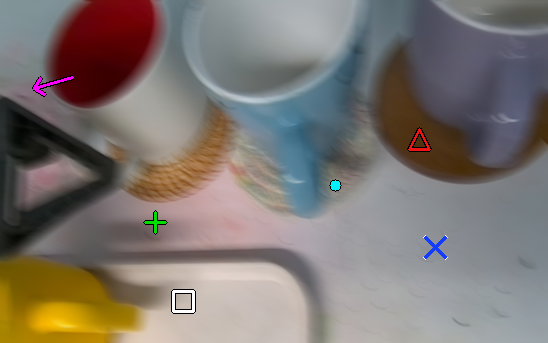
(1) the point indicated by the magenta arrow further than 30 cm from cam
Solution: Yes.
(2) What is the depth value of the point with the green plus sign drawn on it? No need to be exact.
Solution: 29 cm.
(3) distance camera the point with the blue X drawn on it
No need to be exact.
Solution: 23 cm.
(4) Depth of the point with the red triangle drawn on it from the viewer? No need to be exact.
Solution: 25 cm.
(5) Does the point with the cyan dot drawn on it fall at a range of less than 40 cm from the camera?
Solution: Yes.
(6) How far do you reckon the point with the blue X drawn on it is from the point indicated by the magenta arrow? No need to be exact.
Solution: 39 cm.
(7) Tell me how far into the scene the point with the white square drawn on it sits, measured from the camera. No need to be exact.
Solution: 26 cm.
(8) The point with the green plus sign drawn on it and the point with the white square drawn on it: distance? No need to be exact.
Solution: 7 cm.
